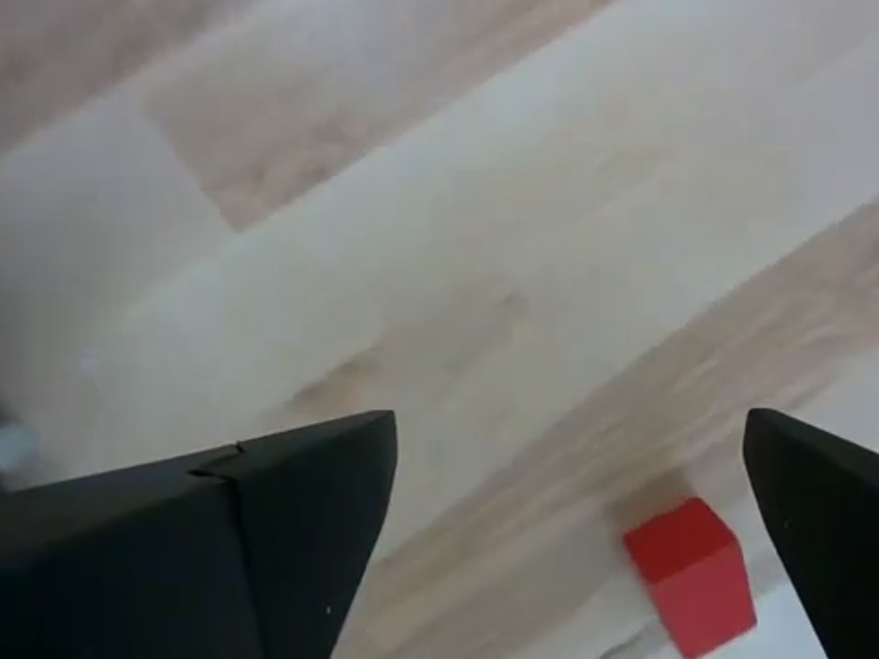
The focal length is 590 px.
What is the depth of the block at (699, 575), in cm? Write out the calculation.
Real span ≈ 3.1 cm
Edges: (653, 599), (741, 555)
Span in pixels = √((741 − 653)² + (599 − 555)²) = 98 px
Distance = focal length × real span / span in pixels = 590 × 3.1 / 98 = 18.7 cm
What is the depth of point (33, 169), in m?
0.141
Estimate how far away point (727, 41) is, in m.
0.165
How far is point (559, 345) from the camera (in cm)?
17.8
